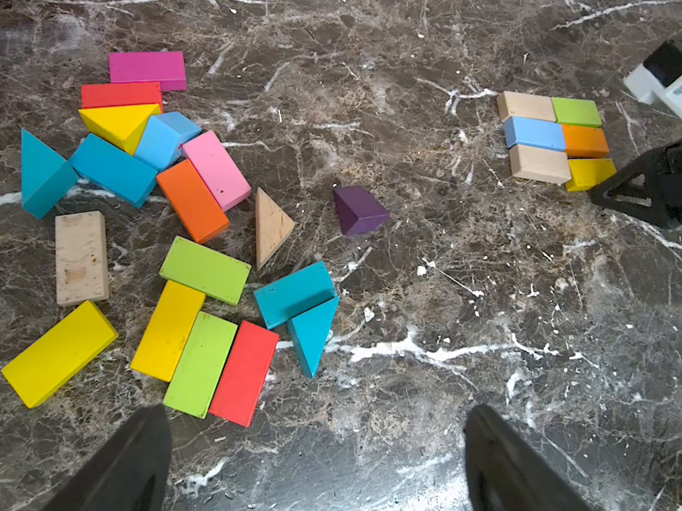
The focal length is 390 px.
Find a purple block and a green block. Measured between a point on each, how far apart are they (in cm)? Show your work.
Purple block: at (361, 214), depth ≈ 30.8 cm
Green block: at (192, 386), depth ≈ 26.1 cm
Difference in the image plane ≈ 16.2 cm
Depth difference = 30.8 - 26.1 = 4.7 cm
Straight-line distance = √(difference in the image plane² + depth difference²) = √(16.2² + 4.7²) = 16.9 cm
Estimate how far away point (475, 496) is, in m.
0.09
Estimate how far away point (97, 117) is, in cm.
29.2
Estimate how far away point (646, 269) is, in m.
0.40
